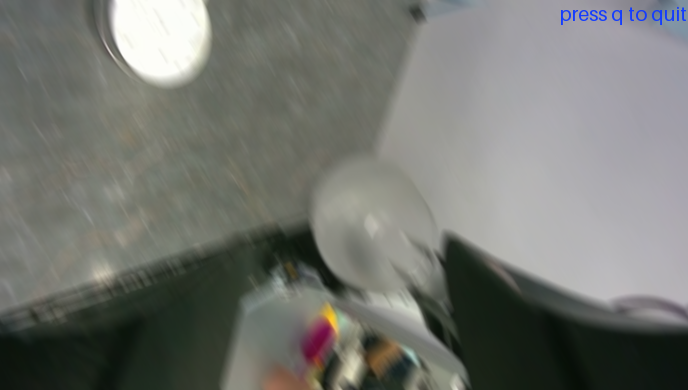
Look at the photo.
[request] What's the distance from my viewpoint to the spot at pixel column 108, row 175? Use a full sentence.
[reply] The spot at pixel column 108, row 175 has a depth from the camera of 27.7 cm.
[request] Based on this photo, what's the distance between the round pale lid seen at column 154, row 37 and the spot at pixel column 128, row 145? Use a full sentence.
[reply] Between the round pale lid seen at column 154, row 37 and the spot at pixel column 128, row 145, the distance is 8.8 cm.
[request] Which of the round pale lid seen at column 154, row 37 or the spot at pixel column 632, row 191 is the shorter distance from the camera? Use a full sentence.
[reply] From the camera's viewpoint, the closer of the round pale lid seen at column 154, row 37 and the spot at pixel column 632, row 191 is the round pale lid seen at column 154, row 37.
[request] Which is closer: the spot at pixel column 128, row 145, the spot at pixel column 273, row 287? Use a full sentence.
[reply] Of the spot at pixel column 128, row 145 and the spot at pixel column 273, row 287, nearest the camera position is the spot at pixel column 128, row 145.
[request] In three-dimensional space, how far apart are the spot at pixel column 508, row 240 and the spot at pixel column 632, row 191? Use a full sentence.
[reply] Measured point to point, the spot at pixel column 508, row 240 and the spot at pixel column 632, row 191 are 25.2 cm apart.
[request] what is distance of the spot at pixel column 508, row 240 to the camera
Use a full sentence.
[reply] By my estimate, the spot at pixel column 508, row 240 is 79.2 cm from the camera.
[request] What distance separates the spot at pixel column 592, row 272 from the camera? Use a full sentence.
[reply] Measured from the camera, the spot at pixel column 592, row 272 is 73.5 cm away.
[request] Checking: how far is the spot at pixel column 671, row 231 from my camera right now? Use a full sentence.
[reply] The spot at pixel column 671, row 231 appears at a camera distance of 67.4 cm.
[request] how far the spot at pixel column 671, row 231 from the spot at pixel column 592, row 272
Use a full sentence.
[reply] Measured in 3D, the distance from the spot at pixel column 671, row 231 to the spot at pixel column 592, row 272 is 15.6 cm.
